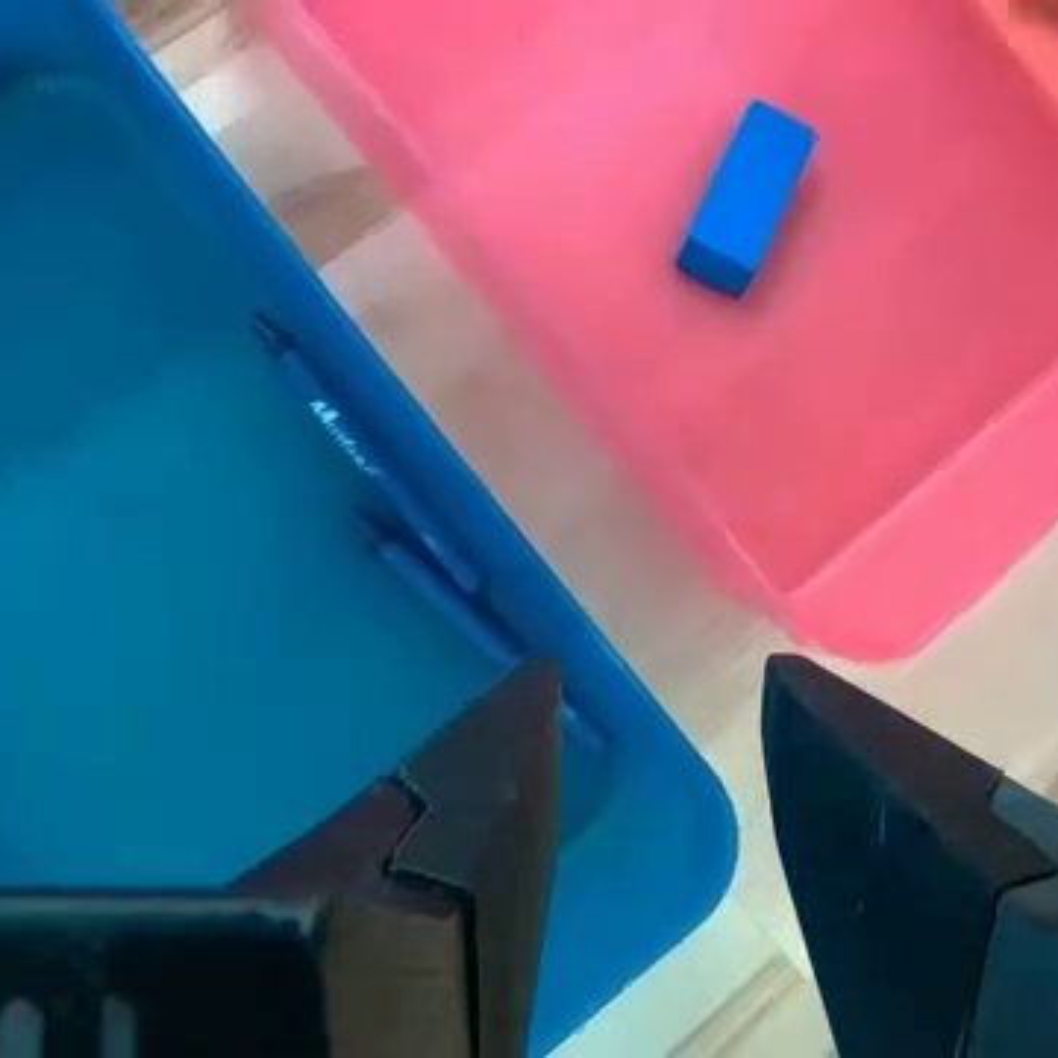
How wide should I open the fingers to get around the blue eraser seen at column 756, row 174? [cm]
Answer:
2.0
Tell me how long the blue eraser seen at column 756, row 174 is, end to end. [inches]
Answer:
1.9
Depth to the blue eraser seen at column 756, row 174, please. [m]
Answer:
0.249
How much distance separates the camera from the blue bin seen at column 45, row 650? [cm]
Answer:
22.7
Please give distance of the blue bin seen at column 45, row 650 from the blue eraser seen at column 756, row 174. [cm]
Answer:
21.4
